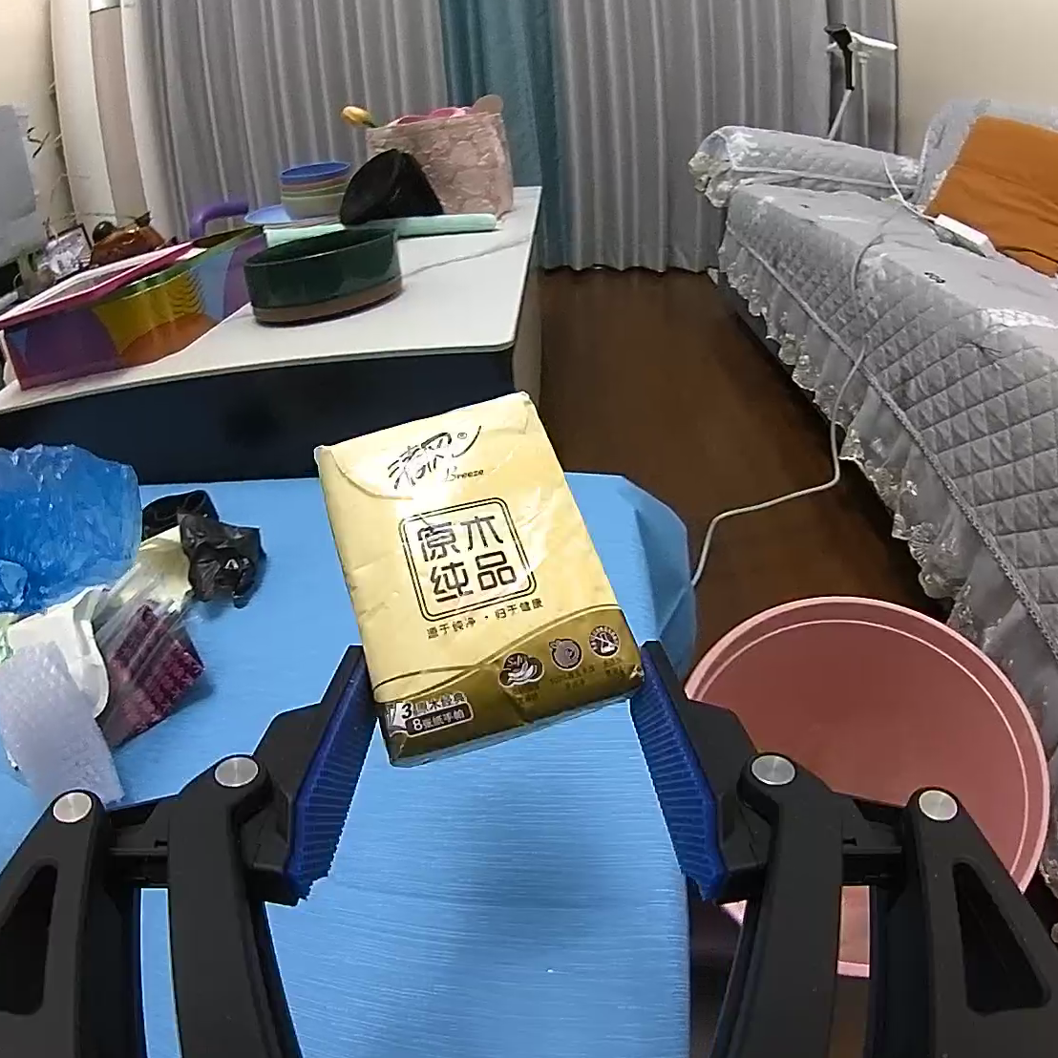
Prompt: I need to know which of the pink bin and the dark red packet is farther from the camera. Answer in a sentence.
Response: Measured from the camera, the farther of the pink bin and the dark red packet is the pink bin.

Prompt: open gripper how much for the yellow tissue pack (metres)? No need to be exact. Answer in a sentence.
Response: To fit around the yellow tissue pack, the fingers should spread 0.05 m.

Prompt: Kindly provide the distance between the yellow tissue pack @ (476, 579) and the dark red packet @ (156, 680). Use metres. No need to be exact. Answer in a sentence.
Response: Taking depth into account, the yellow tissue pack and the dark red packet are 0.25 m apart.

